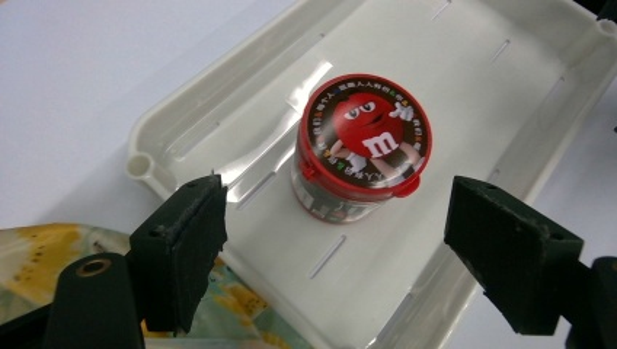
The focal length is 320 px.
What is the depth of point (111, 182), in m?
0.21
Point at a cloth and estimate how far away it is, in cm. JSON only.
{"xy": [236, 323], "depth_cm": 12.9}
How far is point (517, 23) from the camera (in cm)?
28.2
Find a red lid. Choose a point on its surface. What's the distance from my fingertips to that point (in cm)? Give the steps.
Where the fingertips would meet: at (335, 195), depth ≈ 11.4 cm
Red lid: at (365, 140), depth ≈ 14.9 cm
Ahead = object depth - fingertip depth = 14.9 - 11.4 = 3.5 cm
Right of the fingertips ≈ 1.7 cm
Down from the fingertips ≈ -2.4 cm
Distance = sqrt(ahead^2 + right^2 + down^2) = sqrt(3.5^2 + 1.7^2 + (-2.4)^2) = 4.6 cm
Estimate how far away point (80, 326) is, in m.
0.05
